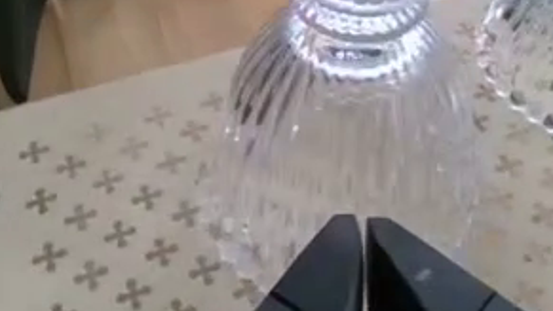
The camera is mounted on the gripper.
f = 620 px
Tell me the distance from the viewpoint to the spot at pixel (x=82, y=19).

42.6 cm

how far the spot at pixel (x=82, y=19) from the spot at pixel (x=208, y=211)

32.0 cm

The spot at pixel (x=303, y=31) is how far from the camera?

11.8 cm

Not the pixel distance, the real one: how far is the spot at pixel (x=327, y=71) from the spot at pixel (x=135, y=110)?

6.8 cm

At what distance from the camera does the spot at pixel (x=164, y=105) appear?

16.9 cm

